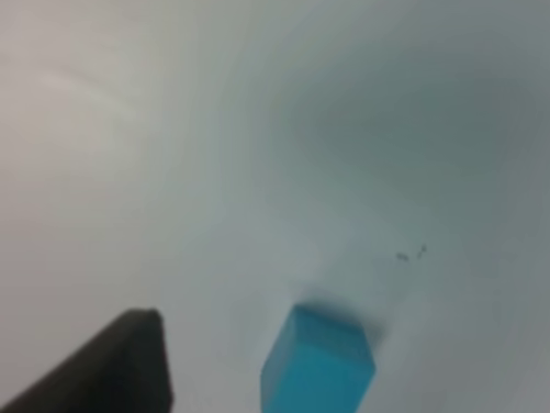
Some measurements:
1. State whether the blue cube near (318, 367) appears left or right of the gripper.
Easy: left.
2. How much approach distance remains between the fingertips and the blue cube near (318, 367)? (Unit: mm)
Looks like 142 millimeters.
